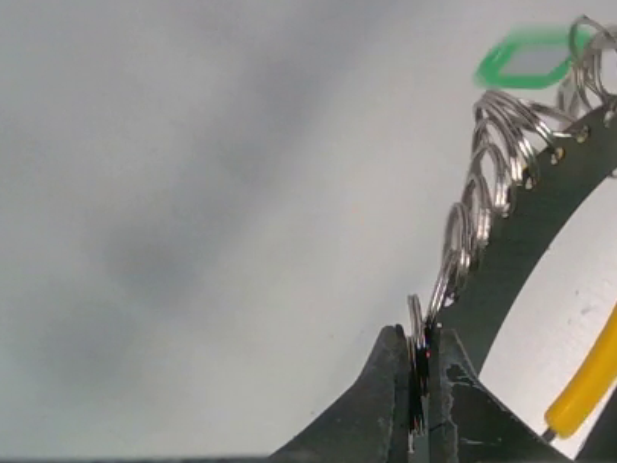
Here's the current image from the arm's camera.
measured depth of the surface at (x=320, y=343): 31.9 centimetres
estimated depth of the surface at (x=508, y=387): 31.2 centimetres
depth reading for the surface at (x=261, y=287): 32.5 centimetres
the surface at (x=476, y=338) distance to camera: 15.1 centimetres
camera range to the surface at (x=151, y=376): 31.9 centimetres
the surface at (x=140, y=331) depth estimate: 32.3 centimetres
